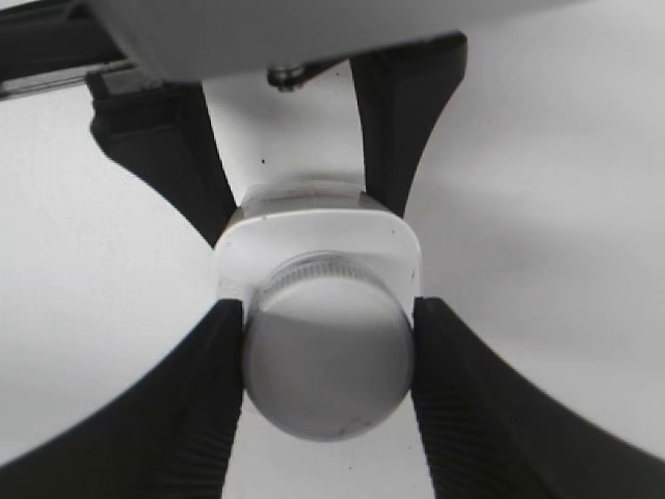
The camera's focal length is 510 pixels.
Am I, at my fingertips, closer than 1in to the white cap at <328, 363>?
yes

